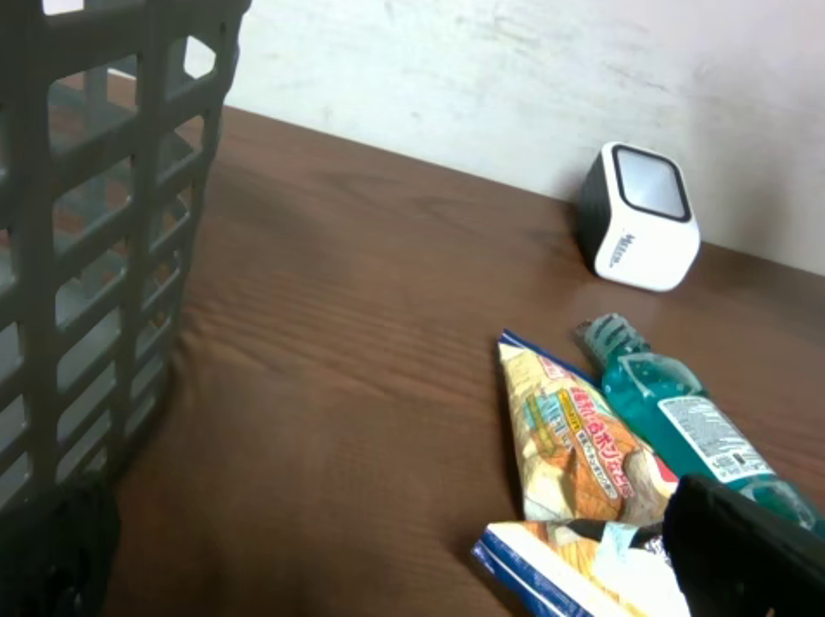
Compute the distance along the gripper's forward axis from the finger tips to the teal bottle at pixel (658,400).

0.204 m ahead.

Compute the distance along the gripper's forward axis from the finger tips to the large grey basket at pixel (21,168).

0.026 m ahead.

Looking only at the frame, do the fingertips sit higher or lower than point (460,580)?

The fingertips are higher in the frame.

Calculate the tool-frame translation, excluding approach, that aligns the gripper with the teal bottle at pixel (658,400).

Move the gripper 0.160 m right and 0.123 m down.

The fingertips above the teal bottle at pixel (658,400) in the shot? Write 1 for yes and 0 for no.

0.

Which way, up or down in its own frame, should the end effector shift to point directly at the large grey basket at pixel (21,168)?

Go up.

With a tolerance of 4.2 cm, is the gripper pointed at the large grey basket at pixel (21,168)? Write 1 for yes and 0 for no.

0

